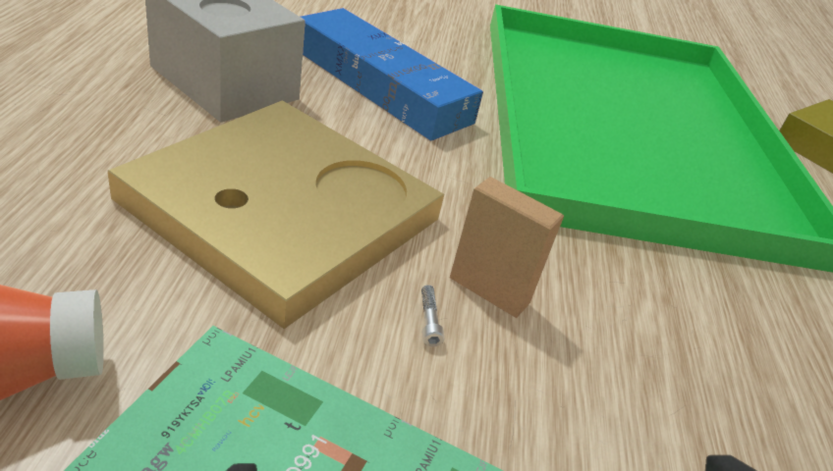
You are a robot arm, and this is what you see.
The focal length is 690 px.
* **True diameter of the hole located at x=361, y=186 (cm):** 4.6
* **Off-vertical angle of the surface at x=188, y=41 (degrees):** 0
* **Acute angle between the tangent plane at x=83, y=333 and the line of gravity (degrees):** 48
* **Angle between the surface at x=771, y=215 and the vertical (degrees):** 90
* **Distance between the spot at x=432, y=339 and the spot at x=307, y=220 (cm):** 8.0
